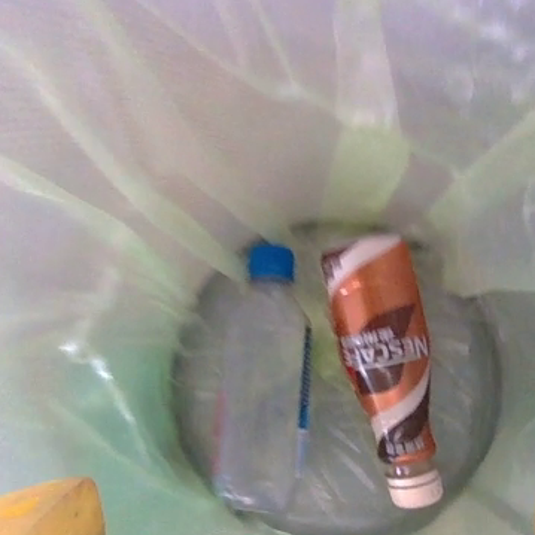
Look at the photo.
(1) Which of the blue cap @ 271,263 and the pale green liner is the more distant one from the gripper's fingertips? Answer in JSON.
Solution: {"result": "blue cap"}
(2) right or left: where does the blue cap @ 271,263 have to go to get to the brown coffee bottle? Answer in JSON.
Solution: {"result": "right"}
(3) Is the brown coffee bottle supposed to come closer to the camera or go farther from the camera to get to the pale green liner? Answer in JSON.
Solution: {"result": "closer"}
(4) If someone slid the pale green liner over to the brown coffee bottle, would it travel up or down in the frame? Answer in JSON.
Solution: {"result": "down"}
